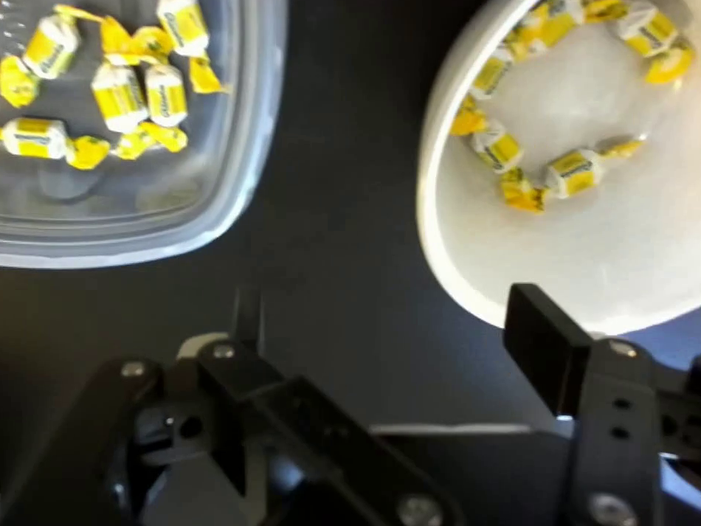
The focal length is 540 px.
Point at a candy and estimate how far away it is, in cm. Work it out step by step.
Pixel: (497, 148)
Opposite edges: (482, 130), (514, 167)
Apparent span = sqrt((514 - 482)^2 + (167 - 130)^2) = 49 px
True span: about 2.3 cm
Depth = focal length * true span / apparent span = 540 * 2.3 / 49 = 25.3 cm
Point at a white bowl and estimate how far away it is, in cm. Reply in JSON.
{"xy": [635, 250], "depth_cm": 23.4}
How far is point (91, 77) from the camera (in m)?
0.231
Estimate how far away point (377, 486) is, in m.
0.073
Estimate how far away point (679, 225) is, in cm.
22.8
